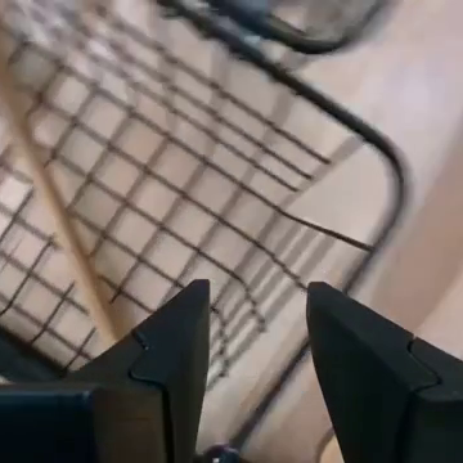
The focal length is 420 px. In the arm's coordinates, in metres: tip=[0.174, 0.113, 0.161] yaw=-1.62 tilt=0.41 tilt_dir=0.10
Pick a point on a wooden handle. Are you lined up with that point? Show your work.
Wooden handle: pixel (27, 153)
Spot straight below the gripper: (255, 279)
Offset right in the picture ~ -0.145 m
Offset up in the picture ~ 0.081 m
Picture right, in the arm's axes = (cos(yaw), sin(yaw)) = (cos(-1.62), sin(-1.62)) = (-0.049, -0.999)
Picture up, in the arm's axes = (-sin(yaw), cos(yaw)) = (0.999, -0.049)
Move = offset right * picture right + offset up * picture up = -0.145 * (-0.049, -0.999) + 0.081 * (0.999, -0.049) = (0.088, 0.141) m
Goal = tip + move = (0.174, 0.113) + (0.088, 0.141) = (0.262, 0.254) m
Distance to move = sqrt(0.088**2 + 0.141**2) = 0.166 m
Lined up (within 0.02 m)? 0.166 >= 0.02, so no
